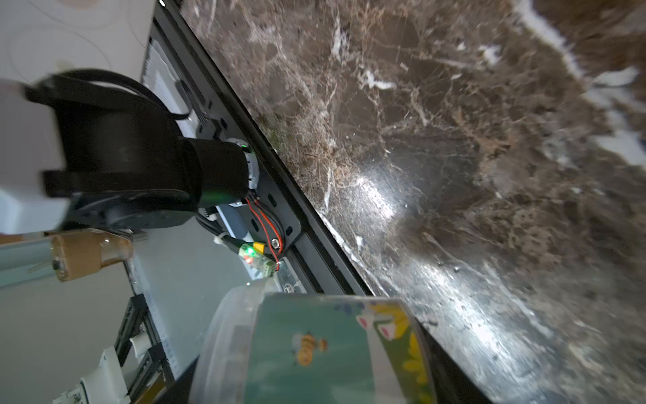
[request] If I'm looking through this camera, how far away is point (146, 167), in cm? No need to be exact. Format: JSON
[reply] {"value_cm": 15}
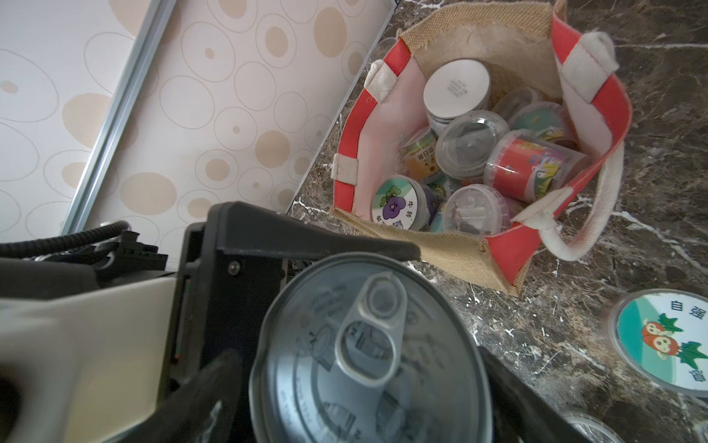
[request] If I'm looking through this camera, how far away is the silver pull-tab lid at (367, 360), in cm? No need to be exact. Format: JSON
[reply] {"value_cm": 8}
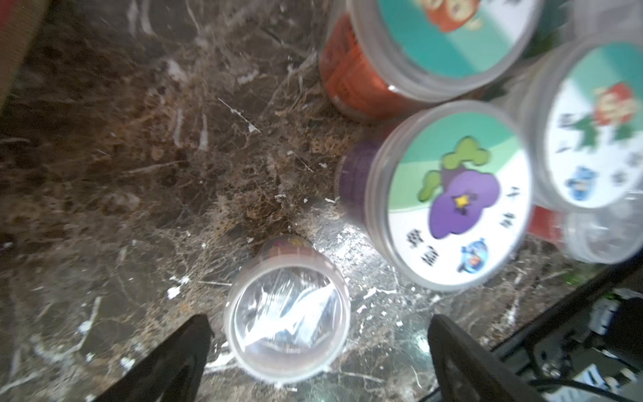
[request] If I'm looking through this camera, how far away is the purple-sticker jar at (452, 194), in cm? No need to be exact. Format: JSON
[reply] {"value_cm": 10}
